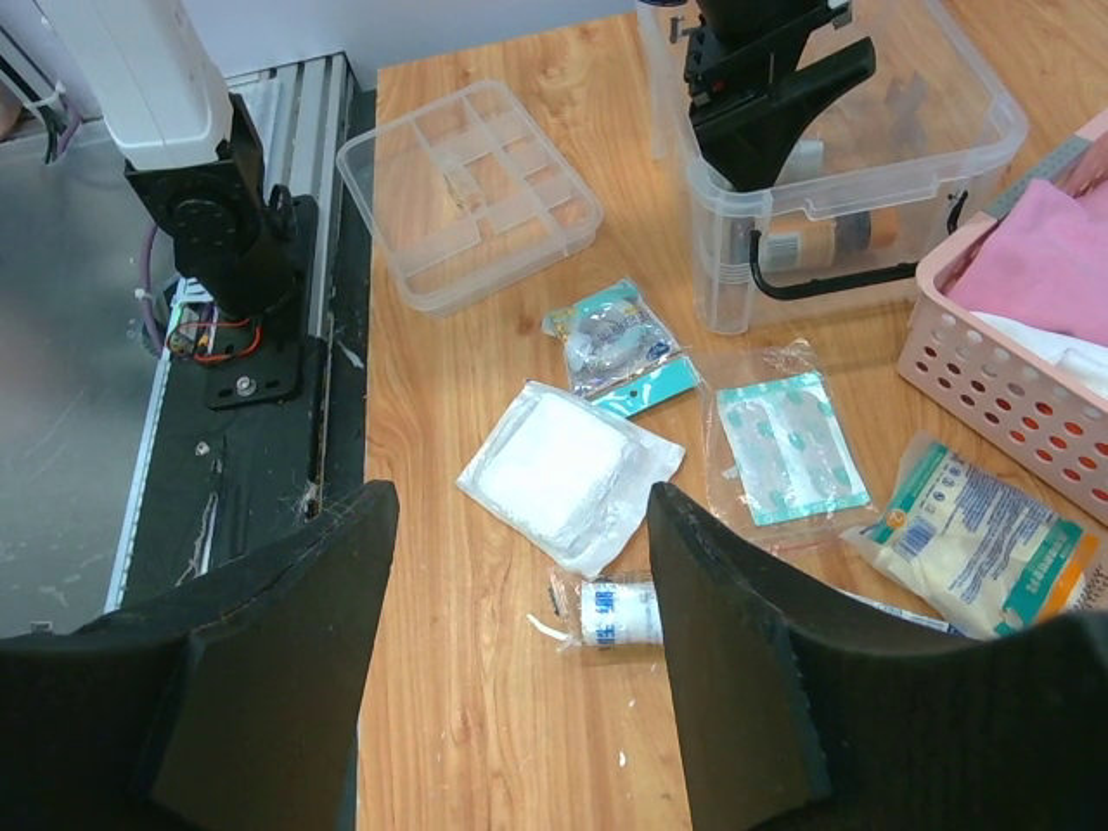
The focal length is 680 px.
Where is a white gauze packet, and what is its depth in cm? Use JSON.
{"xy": [566, 471], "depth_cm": 39.5}
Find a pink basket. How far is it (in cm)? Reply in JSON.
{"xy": [1017, 399], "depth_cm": 33.4}
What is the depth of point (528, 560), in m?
0.388
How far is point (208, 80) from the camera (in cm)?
37.5
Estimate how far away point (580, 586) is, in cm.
35.2
